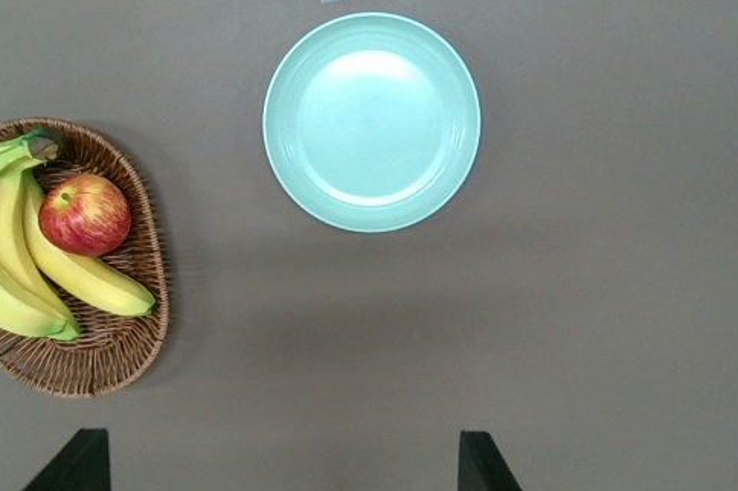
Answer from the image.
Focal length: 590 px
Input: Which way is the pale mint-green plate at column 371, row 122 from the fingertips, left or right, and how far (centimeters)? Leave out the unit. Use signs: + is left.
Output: -5
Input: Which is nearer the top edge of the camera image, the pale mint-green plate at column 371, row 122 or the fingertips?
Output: the pale mint-green plate at column 371, row 122
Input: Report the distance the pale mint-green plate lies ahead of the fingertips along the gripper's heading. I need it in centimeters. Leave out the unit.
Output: 40
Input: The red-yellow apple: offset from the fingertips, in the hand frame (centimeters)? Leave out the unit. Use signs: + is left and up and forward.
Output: [20, 3, 35]
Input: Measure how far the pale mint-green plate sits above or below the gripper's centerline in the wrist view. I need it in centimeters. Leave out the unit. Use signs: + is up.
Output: 12
